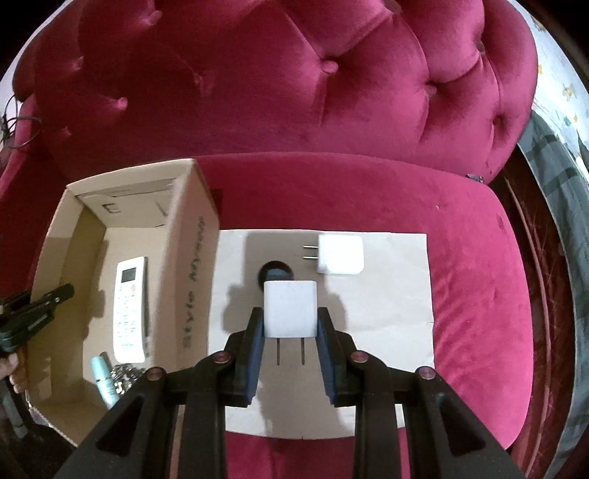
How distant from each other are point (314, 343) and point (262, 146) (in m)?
0.31

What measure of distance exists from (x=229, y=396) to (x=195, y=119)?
0.38m

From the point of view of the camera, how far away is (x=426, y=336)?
0.748 ft

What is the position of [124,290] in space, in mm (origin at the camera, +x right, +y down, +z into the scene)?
(-208, 46, 227)

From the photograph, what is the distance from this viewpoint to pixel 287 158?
1.120 feet

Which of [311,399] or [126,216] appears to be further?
[126,216]

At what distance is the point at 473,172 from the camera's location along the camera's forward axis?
13.69 inches

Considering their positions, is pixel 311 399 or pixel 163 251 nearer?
pixel 163 251

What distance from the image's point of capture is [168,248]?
15.0 cm

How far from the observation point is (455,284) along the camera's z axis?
25.4 cm

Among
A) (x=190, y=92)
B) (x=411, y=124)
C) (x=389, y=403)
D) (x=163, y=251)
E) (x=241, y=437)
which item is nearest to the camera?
(x=389, y=403)

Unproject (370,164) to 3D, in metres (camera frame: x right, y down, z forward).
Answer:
(0.131, -0.147, 0.339)

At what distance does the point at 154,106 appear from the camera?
10.41 inches

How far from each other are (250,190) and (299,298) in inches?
9.18

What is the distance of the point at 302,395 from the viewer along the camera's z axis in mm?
205

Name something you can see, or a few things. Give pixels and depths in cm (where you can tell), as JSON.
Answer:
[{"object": "crimson velvet sofa seat", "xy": [460, 239], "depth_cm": 28.1}, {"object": "paper sheet", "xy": [387, 313], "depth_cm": 24.0}, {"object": "larger white charger", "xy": [341, 254], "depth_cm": 24.0}, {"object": "pale blue tube", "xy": [103, 380]}, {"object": "small white plug adapter", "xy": [290, 308], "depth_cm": 11.3}, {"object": "dark ball", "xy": [274, 273], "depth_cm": 22.0}]

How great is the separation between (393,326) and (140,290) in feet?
0.99

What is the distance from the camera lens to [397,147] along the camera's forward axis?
0.33 m
